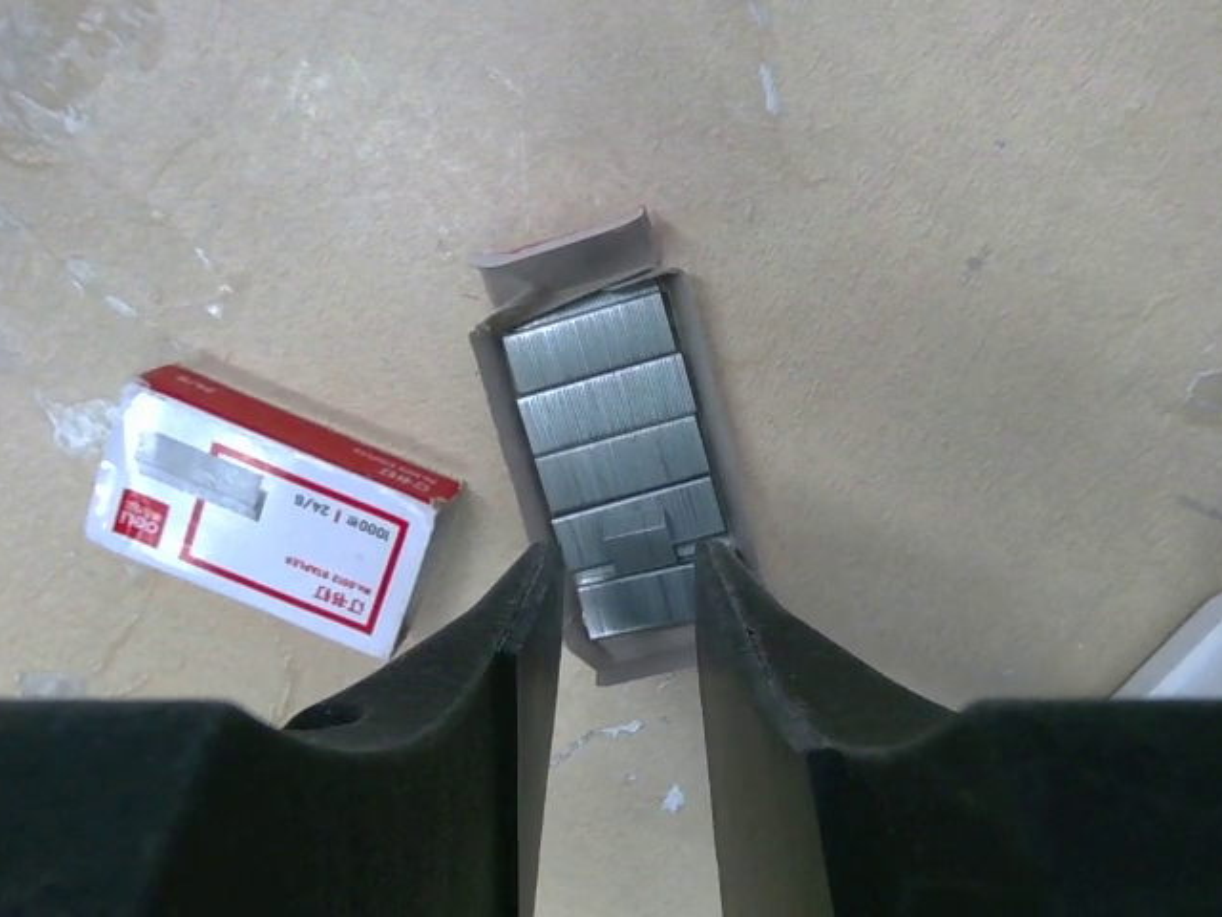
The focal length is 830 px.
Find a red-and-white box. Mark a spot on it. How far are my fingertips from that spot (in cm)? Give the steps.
Where the fingertips would meet: pixel (627, 557), depth ≈ 15.0 cm
Red-and-white box: pixel (270, 516), depth ≈ 16.7 cm
Ahead = object depth - fingertip depth = 16.7 - 15.0 = 1.7 cm
Right of the fingertips ≈ -7.2 cm
Down from the fingertips ≈ -0.6 cm
Distance = sqrt(ahead^2 + right^2 + down^2) = sqrt(1.7^2 + (-7.2)^2 + (-0.6)^2) = 7.4 cm
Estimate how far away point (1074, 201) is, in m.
0.162
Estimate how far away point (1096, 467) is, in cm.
17.3
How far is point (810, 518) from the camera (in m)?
0.179
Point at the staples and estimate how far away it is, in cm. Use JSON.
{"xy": [613, 449], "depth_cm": 16.9}
